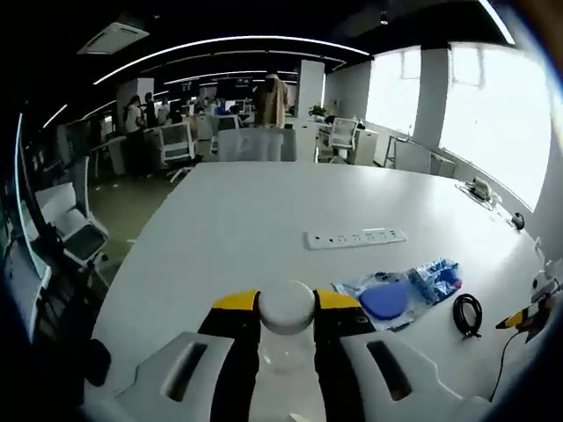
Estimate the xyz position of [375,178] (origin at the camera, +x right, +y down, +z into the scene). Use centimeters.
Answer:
(42.8, -15.0, 82.8)

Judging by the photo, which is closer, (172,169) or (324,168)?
(324,168)

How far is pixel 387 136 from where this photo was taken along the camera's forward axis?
3.182 m

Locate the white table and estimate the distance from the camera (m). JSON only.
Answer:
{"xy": [263, 211], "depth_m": 0.524}

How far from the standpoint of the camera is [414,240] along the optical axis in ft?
1.443

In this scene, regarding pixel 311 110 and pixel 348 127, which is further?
pixel 311 110

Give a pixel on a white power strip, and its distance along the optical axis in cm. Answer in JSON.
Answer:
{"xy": [355, 237], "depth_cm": 44.3}

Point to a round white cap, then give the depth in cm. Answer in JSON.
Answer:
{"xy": [286, 306], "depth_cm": 8.6}

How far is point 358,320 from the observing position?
6.8 cm

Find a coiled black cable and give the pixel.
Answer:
(468, 314)

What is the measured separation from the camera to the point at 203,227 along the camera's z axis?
444 mm

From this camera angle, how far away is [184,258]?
0.351 m

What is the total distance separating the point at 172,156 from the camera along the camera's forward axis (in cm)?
208.7

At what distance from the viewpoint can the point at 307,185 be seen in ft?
2.279

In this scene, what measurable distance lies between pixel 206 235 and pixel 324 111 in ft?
11.782

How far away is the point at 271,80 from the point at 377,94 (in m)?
2.694

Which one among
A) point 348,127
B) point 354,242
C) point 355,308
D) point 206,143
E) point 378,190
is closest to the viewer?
point 355,308

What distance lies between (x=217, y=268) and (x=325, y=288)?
213mm

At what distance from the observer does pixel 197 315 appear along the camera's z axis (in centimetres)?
24.6

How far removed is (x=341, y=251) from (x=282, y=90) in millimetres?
2480

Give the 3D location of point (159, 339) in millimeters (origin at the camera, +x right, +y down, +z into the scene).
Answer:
(-205, 211, 188)
